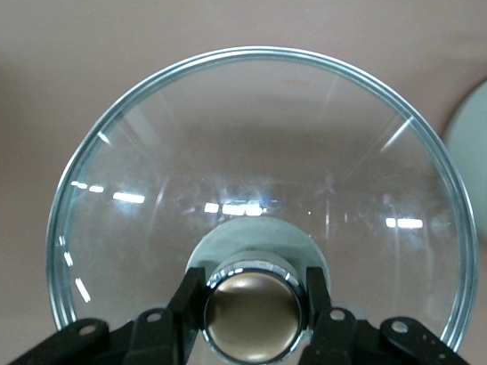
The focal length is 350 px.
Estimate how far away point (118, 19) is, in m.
0.43
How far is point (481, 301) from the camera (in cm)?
51.8
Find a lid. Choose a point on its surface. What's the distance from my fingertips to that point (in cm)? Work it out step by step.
Where the fingertips would meet: pixel (254, 285), depth ≈ 16.4 cm
Lid: pixel (289, 135), depth ≈ 42.9 cm
Forward = object depth − fingertip depth = 42.9 − 16.4 = 26.5 cm
Right of the fingertips ≈ 2.7 cm
Down from the fingertips ≈ -8.6 cm
Straight-line distance = √(forward² + right² + down²) = √(26.5² + 2.7² + (-8.6)²) = 28.0 cm
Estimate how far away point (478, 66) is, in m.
0.44
